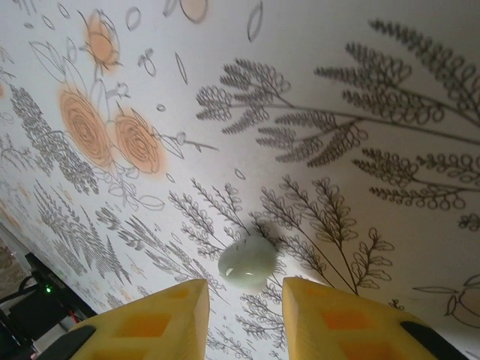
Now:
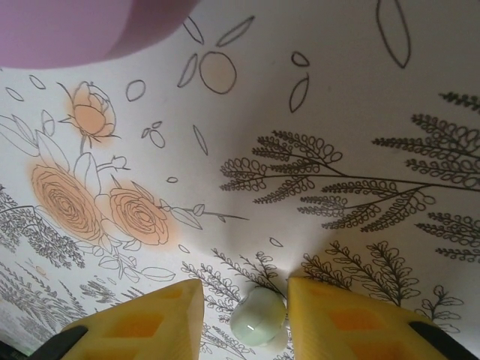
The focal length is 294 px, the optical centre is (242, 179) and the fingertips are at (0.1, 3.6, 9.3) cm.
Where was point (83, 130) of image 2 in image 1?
[96, 57]
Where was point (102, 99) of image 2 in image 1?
[109, 27]
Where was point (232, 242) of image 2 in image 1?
[206, 172]
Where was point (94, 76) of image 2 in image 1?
[103, 5]
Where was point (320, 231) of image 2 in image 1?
[274, 164]
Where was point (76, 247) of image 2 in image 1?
[92, 173]
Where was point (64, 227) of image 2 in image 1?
[84, 153]
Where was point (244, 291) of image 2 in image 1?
[217, 224]
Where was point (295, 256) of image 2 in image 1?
[255, 189]
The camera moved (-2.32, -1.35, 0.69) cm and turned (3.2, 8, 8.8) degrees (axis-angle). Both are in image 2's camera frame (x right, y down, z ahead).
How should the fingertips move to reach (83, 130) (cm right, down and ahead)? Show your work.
Match in image 1: (96, 57)
Lens distortion: small
Corrected for the turn = (96, 57) rotated by (-3.2, -8, -8.8) degrees = (27, 94)
Disparity in x = 27 − 83 = -56 px
Pixels from centre = 27 − 242 = -215 px
Depth = (focal length × move right − pixels from centre × move ahead) ÷ disparity = (294 × (-2.32) − (-215) × 0.69) ÷ (-56) = (-682.08 − (-148.35)) ÷ (-56) = -533.73 ÷ (-56) = 9.5 cm
Right of the camera = (x − centre x) × depth ÷ focal length = (83 − 242) × 9.5 ÷ 294 = -5.1 cm
Down from the camera = (y − centre y) × depth ÷ focal length = (130 − 179) × 9.5 ÷ 294 = -1.6 cm
From the fingertips = (right, down, depth) − fingertips = (-5.1, -1.6, 9.5) − (0.1, 3.6, 9.3) = (-5.2, -5.2, 0.2) cm
If I closed now, would that point be between the fingertips? no
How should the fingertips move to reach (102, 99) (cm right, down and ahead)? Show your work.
Match in image 1: (109, 27)
Lens distortion: small
Corrected for the turn = (109, 27) rotated by (-3.2, -8, -8.8) degrees = (38, 62)
Disparity in x = 38 − 102 = -64 px
Pixels from centre = 38 − 242 = -204 px
Depth = (focal length × move right − pixels from centre × move ahead) ÷ disparity = (294 × (-2.32) − (-204) × 0.69) ÷ (-64) = (-682.08 − (-140.76)) ÷ (-64) = -541.32 ÷ (-64) = 8.5 cm
Right of the camera = (x − centre x) × depth ÷ focal length = (102 − 242) × 8.5 ÷ 294 = -4.0 cm
Down from the camera = (y − centre y) × depth ÷ focal length = (99 − 179) × 8.5 ÷ 294 = -2.3 cm
From the fingertips = (right, down, depth) − fingertips = (-4.0, -2.3, 8.5) − (0.1, 3.6, 9.3) = (-4.1, -5.9, -0.8) cm
If I closed now, would that point be between the fingertips? no
